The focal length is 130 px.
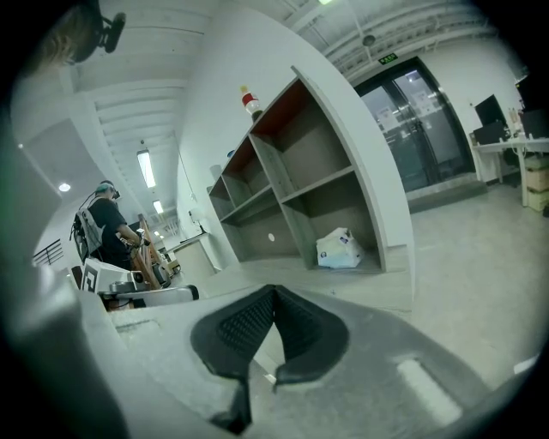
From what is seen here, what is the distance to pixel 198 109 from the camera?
822 mm

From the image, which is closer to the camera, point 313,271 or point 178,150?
point 313,271

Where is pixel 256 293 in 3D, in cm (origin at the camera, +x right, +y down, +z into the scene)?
(-1.5, 5.8, 9.2)

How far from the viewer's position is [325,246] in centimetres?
40.3

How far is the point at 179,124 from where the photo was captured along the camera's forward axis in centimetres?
129.4

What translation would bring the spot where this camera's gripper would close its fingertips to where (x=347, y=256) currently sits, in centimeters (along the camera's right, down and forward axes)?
(21.4, 5.4, 23.3)

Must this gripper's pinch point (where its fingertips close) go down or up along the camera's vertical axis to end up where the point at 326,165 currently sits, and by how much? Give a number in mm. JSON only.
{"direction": "up", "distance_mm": 234}

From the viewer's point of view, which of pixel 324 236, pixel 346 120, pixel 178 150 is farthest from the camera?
pixel 178 150

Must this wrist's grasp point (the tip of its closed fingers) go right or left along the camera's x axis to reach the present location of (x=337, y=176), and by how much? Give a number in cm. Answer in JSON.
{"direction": "right", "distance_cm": 14.9}

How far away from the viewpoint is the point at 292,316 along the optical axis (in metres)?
0.081

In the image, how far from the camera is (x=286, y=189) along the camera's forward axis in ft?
1.513

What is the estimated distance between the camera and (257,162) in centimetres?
60.5

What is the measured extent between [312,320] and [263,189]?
0.436 meters

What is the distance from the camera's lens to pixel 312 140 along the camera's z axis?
0.395m

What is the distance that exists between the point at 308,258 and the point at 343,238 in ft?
0.503

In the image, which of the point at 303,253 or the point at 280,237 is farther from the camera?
the point at 280,237

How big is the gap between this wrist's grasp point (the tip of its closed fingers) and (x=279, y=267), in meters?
0.505

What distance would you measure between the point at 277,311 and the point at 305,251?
14.91 inches

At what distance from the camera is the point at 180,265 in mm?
1097

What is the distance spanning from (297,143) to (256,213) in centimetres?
45.0

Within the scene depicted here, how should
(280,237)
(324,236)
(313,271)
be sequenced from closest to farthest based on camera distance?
(313,271)
(324,236)
(280,237)

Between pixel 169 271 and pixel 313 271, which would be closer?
pixel 313 271

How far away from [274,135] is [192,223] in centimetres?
153.0

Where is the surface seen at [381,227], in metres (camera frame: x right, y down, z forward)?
(0.275, 0.020, 0.284)

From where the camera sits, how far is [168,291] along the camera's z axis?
11.3 cm

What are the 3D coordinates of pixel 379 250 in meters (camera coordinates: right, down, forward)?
(0.254, 0.076, 0.264)

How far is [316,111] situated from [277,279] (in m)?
0.626
